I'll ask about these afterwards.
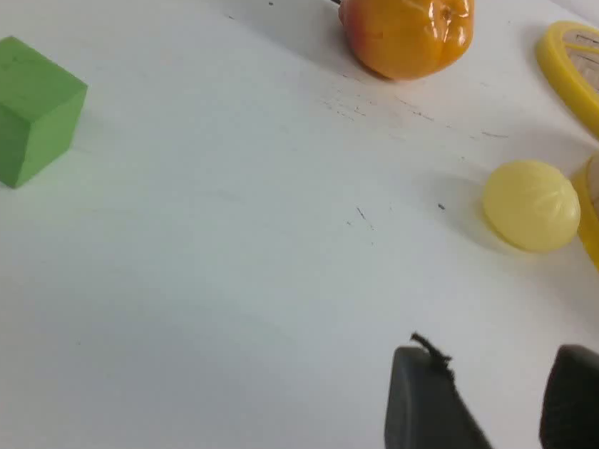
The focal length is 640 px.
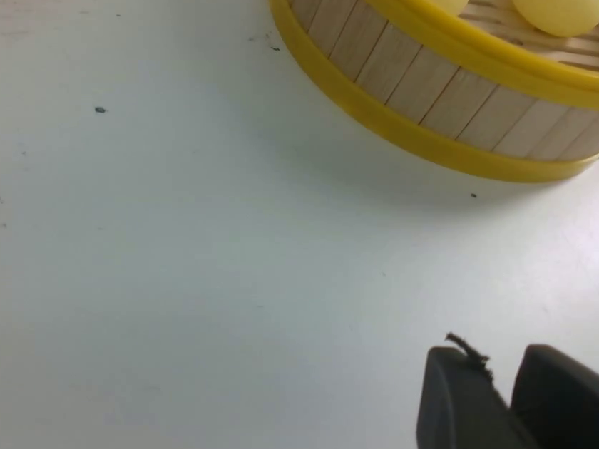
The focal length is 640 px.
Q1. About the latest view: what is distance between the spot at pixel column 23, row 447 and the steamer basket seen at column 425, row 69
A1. 220 mm

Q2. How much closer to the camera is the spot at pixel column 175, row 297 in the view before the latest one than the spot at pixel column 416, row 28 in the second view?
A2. 47 mm

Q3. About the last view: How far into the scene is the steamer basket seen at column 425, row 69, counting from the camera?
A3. 292 mm

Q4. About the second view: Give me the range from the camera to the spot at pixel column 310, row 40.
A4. 324 mm

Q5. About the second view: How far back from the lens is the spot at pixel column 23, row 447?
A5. 183 mm

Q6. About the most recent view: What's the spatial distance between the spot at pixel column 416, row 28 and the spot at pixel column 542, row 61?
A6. 54 mm

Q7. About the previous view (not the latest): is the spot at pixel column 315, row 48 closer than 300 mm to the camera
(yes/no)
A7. no

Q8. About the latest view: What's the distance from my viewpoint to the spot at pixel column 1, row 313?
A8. 203 mm

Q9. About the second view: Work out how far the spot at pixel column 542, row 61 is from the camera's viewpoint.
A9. 282 mm

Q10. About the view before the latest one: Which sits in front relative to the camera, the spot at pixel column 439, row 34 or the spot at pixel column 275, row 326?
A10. the spot at pixel column 275, row 326

